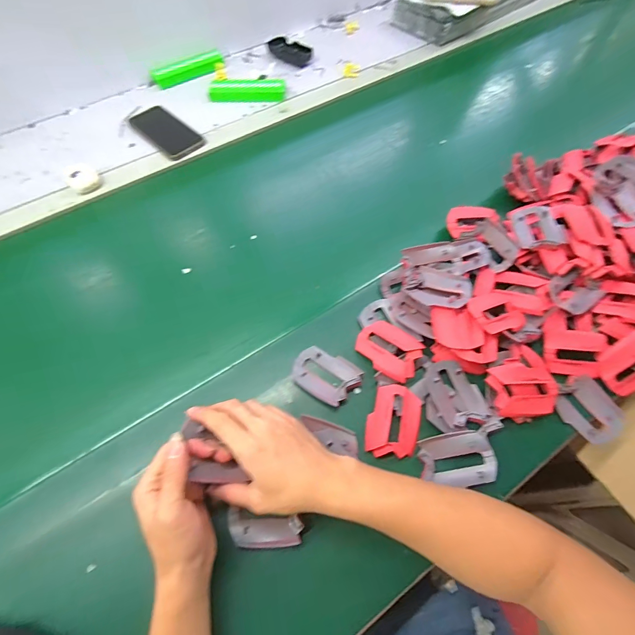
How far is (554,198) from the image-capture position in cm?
53.6

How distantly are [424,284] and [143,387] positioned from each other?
1.052m

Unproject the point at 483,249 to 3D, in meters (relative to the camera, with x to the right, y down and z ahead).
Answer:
(0.238, -0.097, 0.505)

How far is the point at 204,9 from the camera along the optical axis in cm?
92.9

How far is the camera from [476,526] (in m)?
0.302

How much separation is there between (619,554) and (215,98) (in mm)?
1371

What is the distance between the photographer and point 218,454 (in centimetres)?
33.8

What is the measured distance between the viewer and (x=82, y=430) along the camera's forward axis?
41.78 inches

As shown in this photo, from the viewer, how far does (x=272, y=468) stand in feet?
1.030

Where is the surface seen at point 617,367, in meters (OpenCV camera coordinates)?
(0.367, 0.062, 0.433)

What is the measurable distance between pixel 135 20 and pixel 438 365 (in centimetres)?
110.4

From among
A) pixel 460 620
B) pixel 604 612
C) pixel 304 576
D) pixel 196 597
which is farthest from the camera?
pixel 460 620

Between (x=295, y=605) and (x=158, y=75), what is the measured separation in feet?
3.030

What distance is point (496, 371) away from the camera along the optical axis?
16.42 inches

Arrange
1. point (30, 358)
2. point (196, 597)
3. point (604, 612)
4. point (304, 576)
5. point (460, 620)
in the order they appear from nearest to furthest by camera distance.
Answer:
point (604, 612) → point (196, 597) → point (304, 576) → point (460, 620) → point (30, 358)

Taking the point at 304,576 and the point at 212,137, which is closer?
the point at 304,576

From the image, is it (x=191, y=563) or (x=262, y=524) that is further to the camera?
(x=262, y=524)

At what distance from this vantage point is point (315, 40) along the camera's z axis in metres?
0.810

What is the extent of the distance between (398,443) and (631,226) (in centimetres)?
43.6

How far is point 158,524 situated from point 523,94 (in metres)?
1.296

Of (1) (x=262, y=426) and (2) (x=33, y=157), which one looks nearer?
(1) (x=262, y=426)

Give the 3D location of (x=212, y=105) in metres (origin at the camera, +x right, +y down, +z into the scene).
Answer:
(-0.210, -0.425, 0.708)

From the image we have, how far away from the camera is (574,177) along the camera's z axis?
0.528 metres
